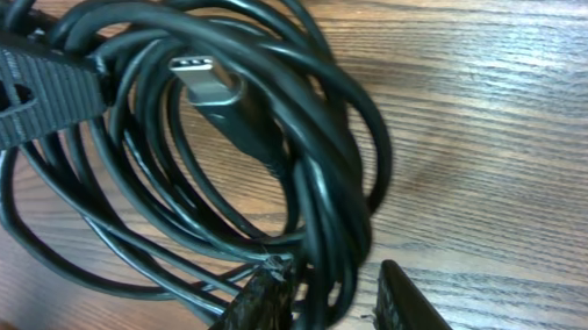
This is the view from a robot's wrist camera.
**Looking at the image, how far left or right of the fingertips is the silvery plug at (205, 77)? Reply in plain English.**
In the left-right direction, the silvery plug at (205, 77) is displaced from the claw by 0.027 metres left.

